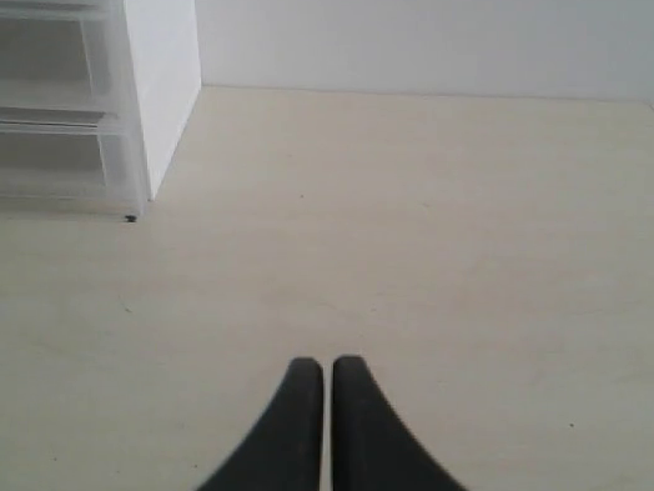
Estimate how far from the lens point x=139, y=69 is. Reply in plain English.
That's 42.9 centimetres.
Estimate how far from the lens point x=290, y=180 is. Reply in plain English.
That's 51.0 centimetres.
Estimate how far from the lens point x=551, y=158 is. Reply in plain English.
That's 55.5 centimetres.
